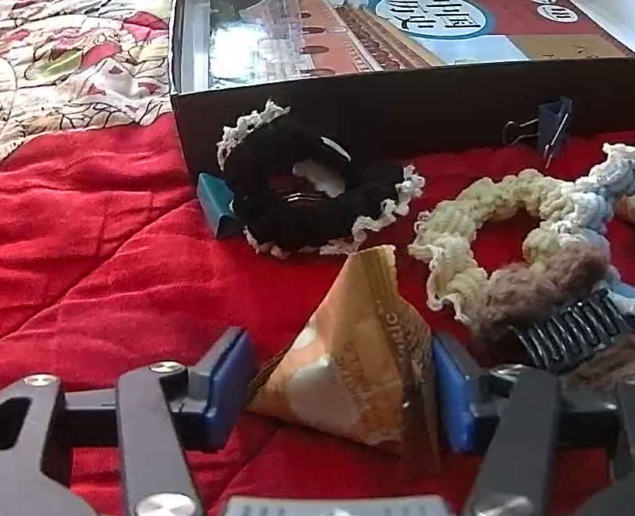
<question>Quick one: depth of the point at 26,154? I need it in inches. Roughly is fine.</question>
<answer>10 inches.</answer>
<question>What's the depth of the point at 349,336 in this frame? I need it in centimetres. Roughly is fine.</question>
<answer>14 centimetres.</answer>
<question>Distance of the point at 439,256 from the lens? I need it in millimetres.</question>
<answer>175 millimetres.</answer>
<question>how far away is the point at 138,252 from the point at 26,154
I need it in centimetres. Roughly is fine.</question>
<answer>10 centimetres.</answer>
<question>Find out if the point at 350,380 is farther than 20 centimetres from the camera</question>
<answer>Nope.</answer>
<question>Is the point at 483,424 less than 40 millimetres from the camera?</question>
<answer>Nope.</answer>
